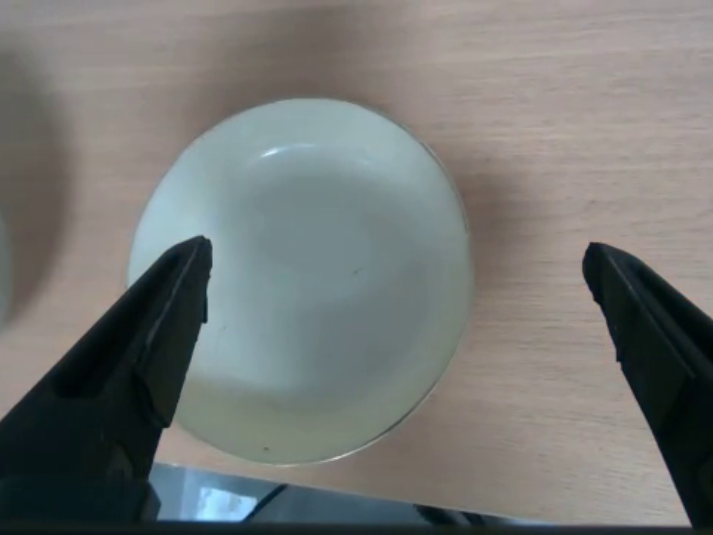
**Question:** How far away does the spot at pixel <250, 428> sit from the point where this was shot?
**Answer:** 186 mm

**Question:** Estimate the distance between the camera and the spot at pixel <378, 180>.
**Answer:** 194 mm

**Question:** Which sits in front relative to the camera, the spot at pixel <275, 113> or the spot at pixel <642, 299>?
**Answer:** The spot at pixel <642, 299>

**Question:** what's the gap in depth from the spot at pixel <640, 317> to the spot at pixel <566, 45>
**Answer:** 102 mm

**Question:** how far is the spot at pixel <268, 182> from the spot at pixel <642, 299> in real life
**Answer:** 149 mm

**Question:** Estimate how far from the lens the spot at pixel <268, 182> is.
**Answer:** 204 mm

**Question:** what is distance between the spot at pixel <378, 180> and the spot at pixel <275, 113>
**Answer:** 50 mm

